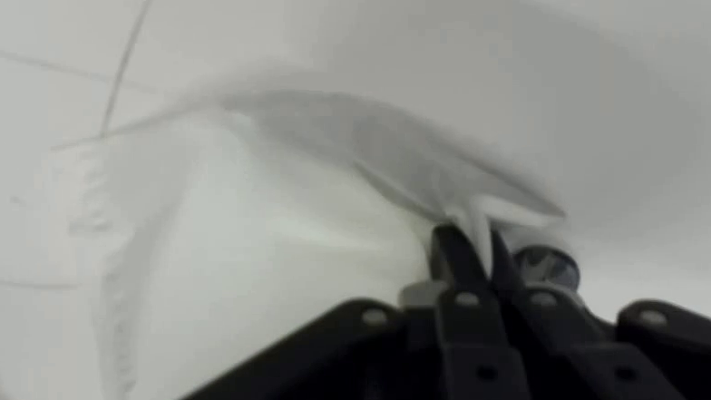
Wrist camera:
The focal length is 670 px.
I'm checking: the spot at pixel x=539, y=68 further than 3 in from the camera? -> yes
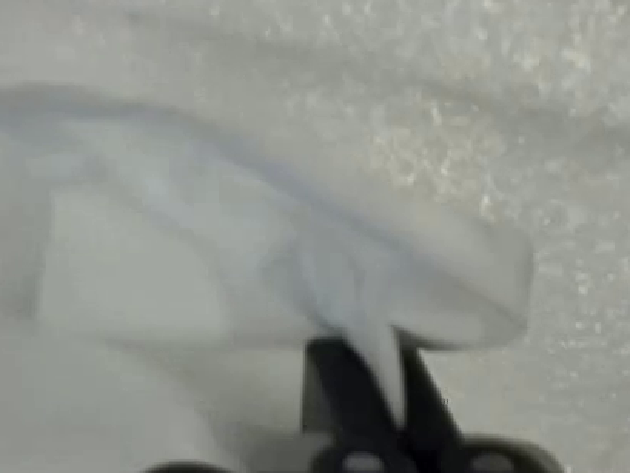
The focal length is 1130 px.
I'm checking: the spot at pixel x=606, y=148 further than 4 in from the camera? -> yes
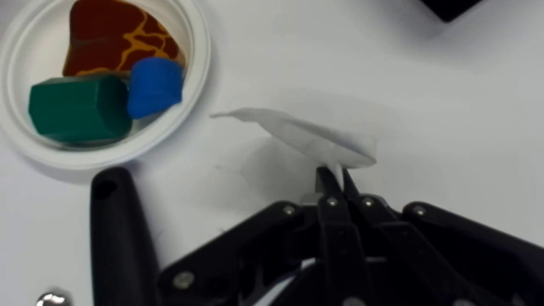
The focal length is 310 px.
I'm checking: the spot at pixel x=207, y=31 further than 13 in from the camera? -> no
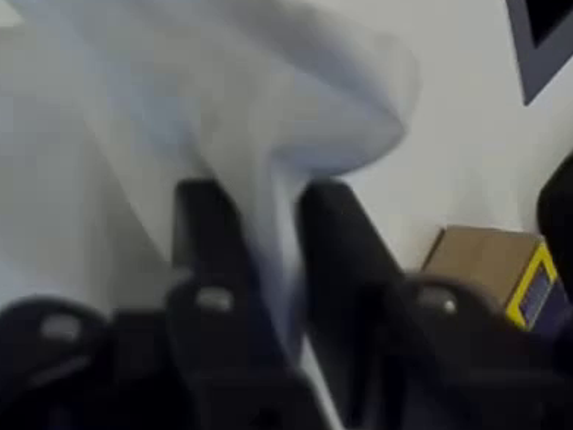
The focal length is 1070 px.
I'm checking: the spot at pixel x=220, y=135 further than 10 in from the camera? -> no
